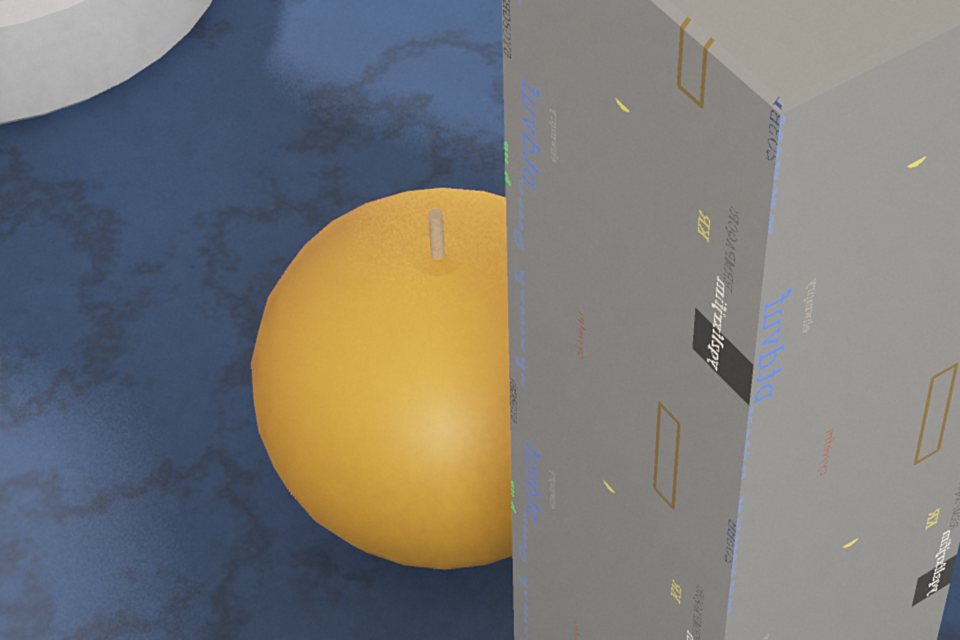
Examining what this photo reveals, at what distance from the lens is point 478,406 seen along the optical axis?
14.69 inches

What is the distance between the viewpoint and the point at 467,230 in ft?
1.272

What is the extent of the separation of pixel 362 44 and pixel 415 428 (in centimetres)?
17.1

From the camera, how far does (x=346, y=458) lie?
37.9 cm

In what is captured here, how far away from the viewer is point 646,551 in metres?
0.265

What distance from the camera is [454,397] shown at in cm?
37.3

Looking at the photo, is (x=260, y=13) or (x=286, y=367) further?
(x=260, y=13)

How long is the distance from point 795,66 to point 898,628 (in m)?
0.110

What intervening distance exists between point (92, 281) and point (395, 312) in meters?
0.117

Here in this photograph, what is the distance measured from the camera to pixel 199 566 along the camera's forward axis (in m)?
0.420

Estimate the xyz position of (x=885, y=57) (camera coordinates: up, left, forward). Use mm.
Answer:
(24, -37, 199)

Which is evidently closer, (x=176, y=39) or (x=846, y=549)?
(x=846, y=549)

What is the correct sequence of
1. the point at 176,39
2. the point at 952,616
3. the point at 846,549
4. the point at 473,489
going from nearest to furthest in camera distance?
the point at 846,549 < the point at 473,489 < the point at 952,616 < the point at 176,39

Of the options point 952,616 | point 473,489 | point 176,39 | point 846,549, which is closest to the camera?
point 846,549

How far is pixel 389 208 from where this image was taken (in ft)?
1.299

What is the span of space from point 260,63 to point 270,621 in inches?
6.26

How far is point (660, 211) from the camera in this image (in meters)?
0.222

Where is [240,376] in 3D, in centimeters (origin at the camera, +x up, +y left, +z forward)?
(-1.2, 5.0, 45.2)

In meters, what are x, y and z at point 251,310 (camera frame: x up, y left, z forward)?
(0.002, 0.049, 0.465)

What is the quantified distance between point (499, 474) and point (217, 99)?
166 mm

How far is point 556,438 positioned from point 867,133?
0.265ft

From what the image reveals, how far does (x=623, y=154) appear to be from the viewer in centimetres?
22.4
